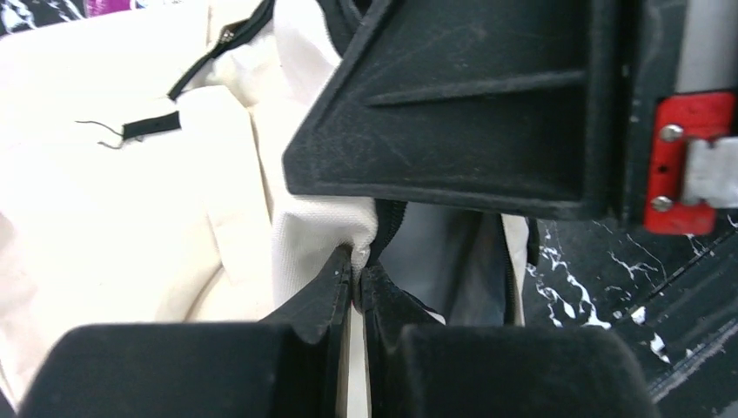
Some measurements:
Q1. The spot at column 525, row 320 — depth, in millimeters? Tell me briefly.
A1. I'd estimate 313 millimetres.

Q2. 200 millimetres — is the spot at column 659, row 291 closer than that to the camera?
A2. no

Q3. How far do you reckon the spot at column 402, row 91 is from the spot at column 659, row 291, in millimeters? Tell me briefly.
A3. They're about 350 millimetres apart.

